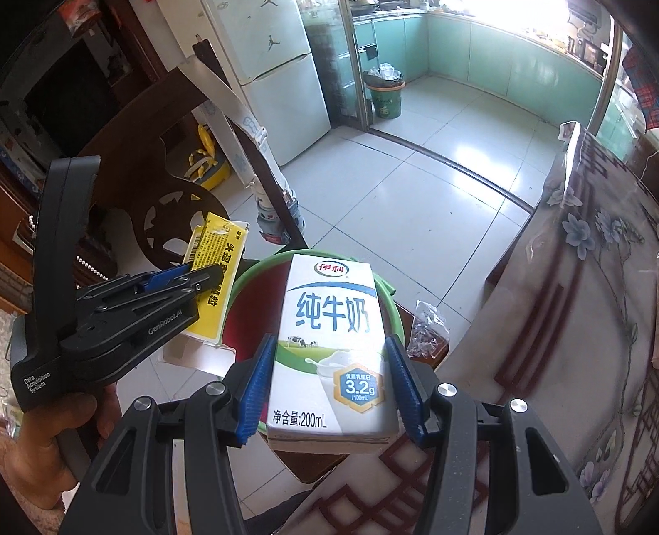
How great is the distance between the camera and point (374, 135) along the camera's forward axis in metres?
1.49

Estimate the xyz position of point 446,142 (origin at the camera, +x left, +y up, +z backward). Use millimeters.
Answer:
(-732, 797, -1351)

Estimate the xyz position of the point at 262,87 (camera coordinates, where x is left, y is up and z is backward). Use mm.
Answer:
(343, 932, -1040)

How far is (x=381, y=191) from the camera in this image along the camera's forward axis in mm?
1243

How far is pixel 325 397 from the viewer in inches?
3.53

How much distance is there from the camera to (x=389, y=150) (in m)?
1.39

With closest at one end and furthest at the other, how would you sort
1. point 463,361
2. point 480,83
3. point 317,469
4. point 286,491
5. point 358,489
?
point 358,489 → point 463,361 → point 317,469 → point 286,491 → point 480,83

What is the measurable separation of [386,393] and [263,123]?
4.741 ft

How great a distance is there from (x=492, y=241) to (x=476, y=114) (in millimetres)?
1248

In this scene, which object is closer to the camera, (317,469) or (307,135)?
(317,469)

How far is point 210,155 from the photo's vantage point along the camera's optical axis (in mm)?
1420

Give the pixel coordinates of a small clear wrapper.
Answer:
(428, 330)

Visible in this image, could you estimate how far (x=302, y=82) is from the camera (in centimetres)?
117.4

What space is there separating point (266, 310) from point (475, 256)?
0.94 meters

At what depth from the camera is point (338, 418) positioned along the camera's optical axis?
84 mm

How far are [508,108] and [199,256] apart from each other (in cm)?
253.2

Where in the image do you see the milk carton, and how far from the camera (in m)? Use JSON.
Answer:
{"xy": [330, 351], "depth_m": 0.106}

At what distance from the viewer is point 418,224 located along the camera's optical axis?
110.7 cm

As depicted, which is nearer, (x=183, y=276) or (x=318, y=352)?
(x=318, y=352)
